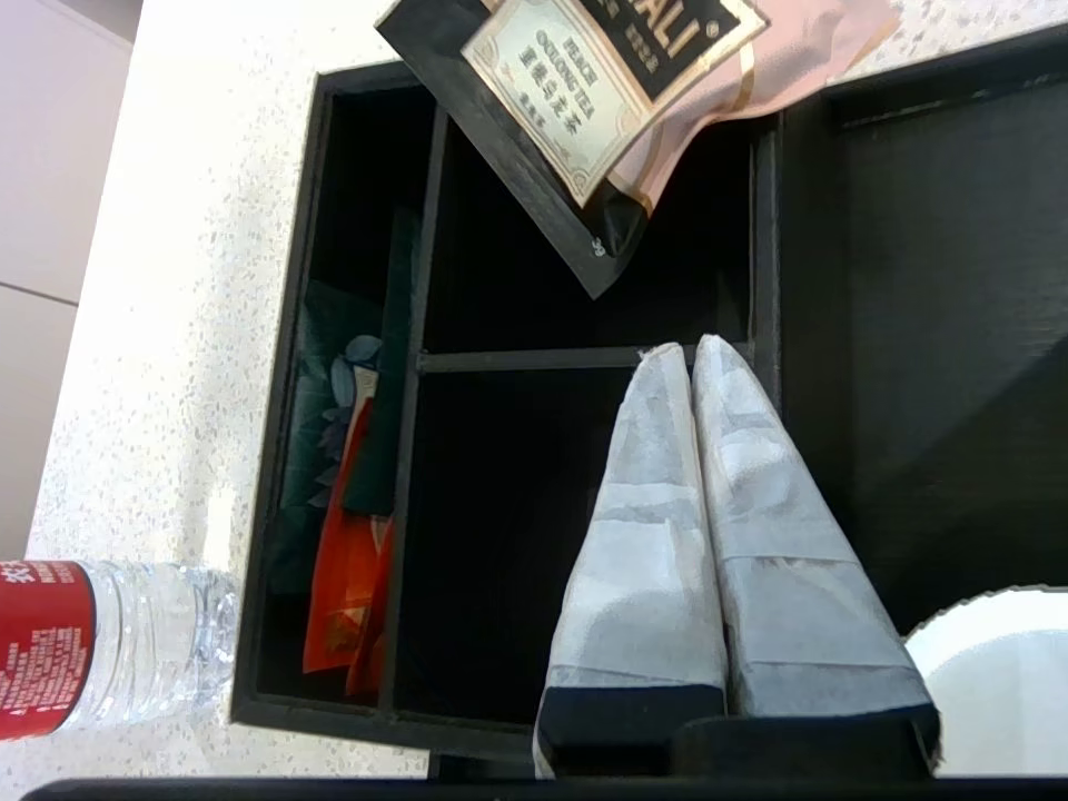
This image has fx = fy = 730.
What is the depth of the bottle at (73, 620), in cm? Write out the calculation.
True size ≈ 6.0 cm
Endpoints: (73, 562), (73, 728)
Apparent size = 728 - 562 = 166 px
Distance from the camera = focal length * true size / apparent size = 730 * 6.0 / 166 = 26.4 cm
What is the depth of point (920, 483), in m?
0.192
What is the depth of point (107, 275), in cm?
47.5
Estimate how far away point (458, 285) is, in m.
0.181
